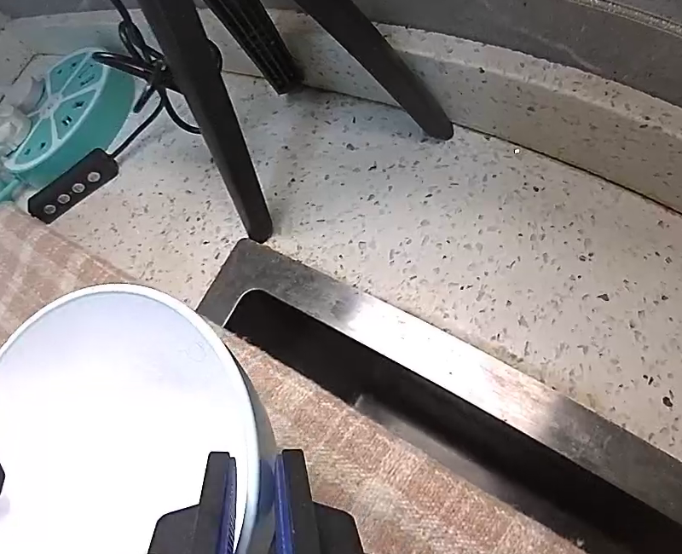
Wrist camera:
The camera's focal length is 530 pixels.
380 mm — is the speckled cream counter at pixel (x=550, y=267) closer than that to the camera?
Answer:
yes
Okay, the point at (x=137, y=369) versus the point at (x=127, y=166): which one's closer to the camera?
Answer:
point at (x=137, y=369)
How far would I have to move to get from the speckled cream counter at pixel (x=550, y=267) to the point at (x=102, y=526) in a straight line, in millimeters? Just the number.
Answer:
193
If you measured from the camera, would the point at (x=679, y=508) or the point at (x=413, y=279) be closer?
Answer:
point at (x=679, y=508)
